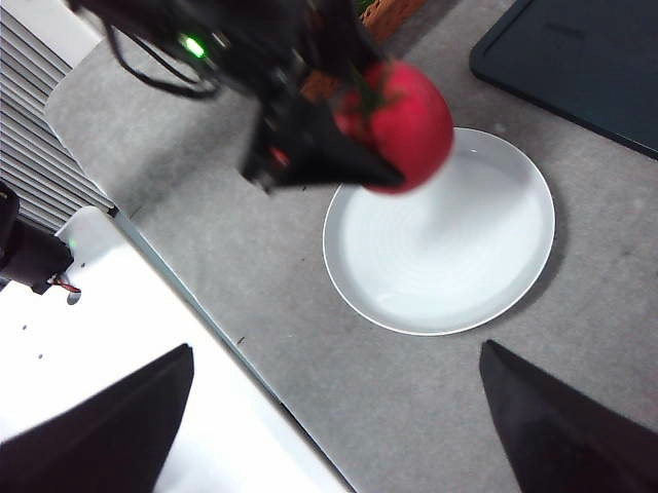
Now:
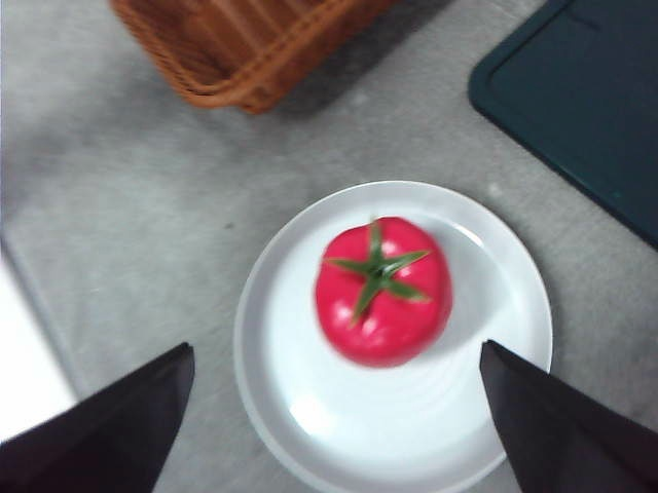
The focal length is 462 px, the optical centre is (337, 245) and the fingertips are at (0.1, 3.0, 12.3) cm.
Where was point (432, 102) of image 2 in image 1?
[444, 78]
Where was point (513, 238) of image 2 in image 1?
[516, 151]
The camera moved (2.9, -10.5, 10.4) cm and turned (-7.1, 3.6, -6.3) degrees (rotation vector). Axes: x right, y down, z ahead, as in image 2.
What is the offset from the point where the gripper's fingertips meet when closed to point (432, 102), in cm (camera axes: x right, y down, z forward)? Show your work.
Match in image 1: (444, 78)
Lens distortion: small
Corrected for the turn = (444, 78) rotated by (7.1, -3.6, 6.3) degrees = (440, 25)
Shift in y = 25 - 102 = -77 px
Pixels from centre = 25 - 245 = -220 px
Depth = (focal length · move down - pixels from centre · move ahead) / shift = (462 · (-10.5) - (-220) · 10.4) / (-77) = (-4851 - (-2288)) / (-77) = -2563 / (-77) = 33.3 cm
Right of the camera = (x - centre x) · depth / focal length = (432 - 337) · 33.3 / 462 = 6.8 cm
Down from the camera = (y - centre y) · depth / focal length = (102 - 245) · 33.3 / 462 = -10.3 cm
From the fingertips = (right, down, depth) - fingertips = (6.8, -10.3, 33.3) - (0.1, 3.0, 12.3) = (6.7, -13.3, 21.0) cm
If I closed now, would that point be between the fingertips? no
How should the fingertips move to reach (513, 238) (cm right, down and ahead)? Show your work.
Match in image 1: (516, 151)
Lens distortion: small
Corrected for the turn = (516, 151) rotated by (7.1, -3.6, 6.3) degrees = (501, 112)
Shift in y = 112 - 238 = -126 px
Pixels from centre = 112 - 245 = -133 px
Depth = (focal length · move down - pixels from centre · move ahead) / shift = (462 · (-10.5) - (-133) · 10.4) / (-126) = (-4851 - (-1383.2)) / (-126) = -3467.8 / (-126) = 27.5 cm
Right of the camera = (x - centre x) · depth / focal length = (513 - 337) · 27.5 / 462 = 10.5 cm
Down from the camera = (y - centre y) · depth / focal length = (238 - 245) · 27.5 / 462 = -0.4 cm
From the fingertips = (right, down, depth) - fingertips = (10.5, -0.4, 27.5) - (0.1, 3.0, 12.3) = (10.4, -3.4, 15.2) cm
If I closed now, would that point be between the fingertips? no
